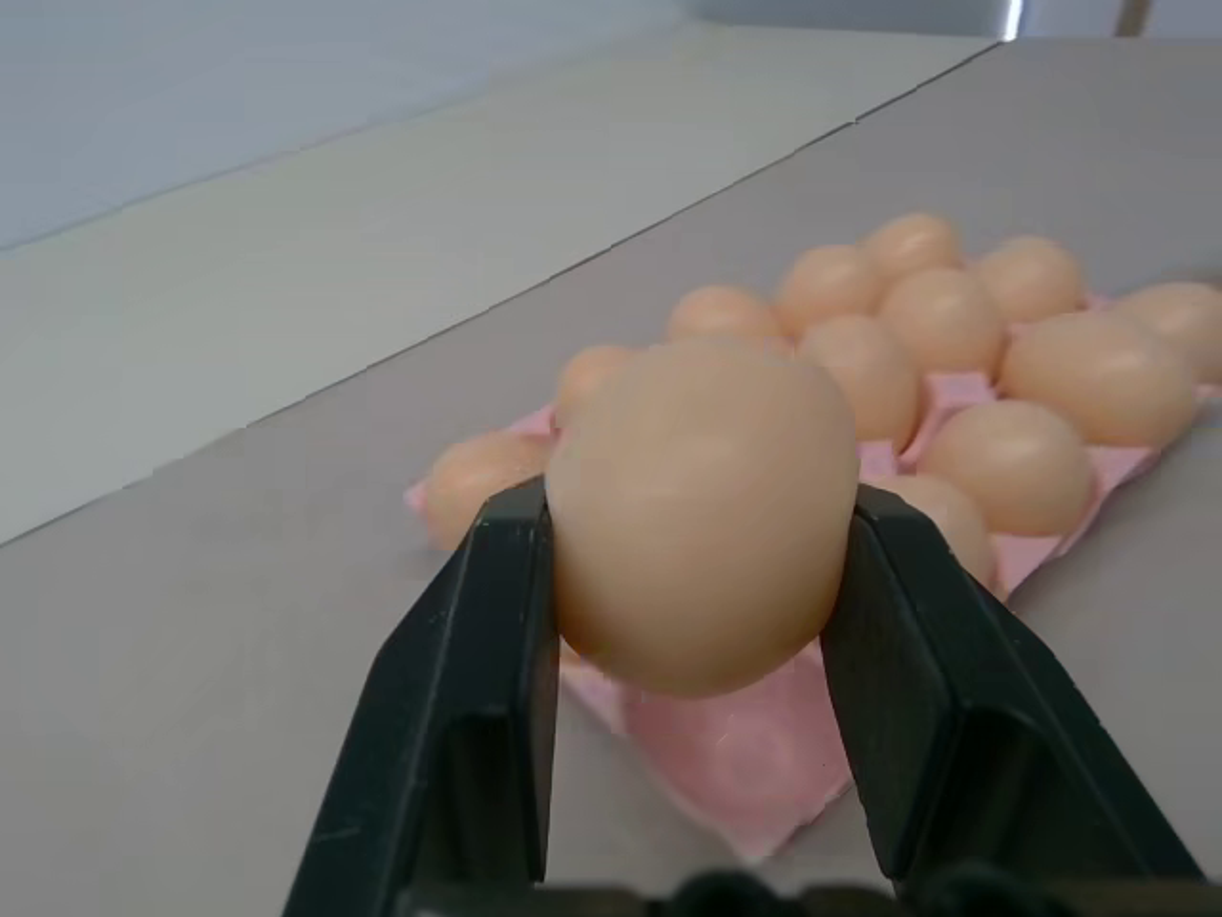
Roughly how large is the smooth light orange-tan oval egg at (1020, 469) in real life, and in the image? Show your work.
Physical size ≈ 3.7 cm
Endpoints: (954, 414), (1079, 518)
Apparent size = √((1079 − 954)² + (518 − 414)²) = 163 px
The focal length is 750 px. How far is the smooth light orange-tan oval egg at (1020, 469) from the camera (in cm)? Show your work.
Depth = focal length × physical size ÷ apparent size = 750 × 3.7 ÷ 163 = 17.0 cm
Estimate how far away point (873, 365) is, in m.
0.213
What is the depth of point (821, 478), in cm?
8.0
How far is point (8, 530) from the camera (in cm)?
26.8
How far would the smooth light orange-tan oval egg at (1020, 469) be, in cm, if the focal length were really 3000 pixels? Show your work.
Depth = focal length × physical size ÷ apparent size = 3000 × 3.7 ÷ 163 = 68.1 cm
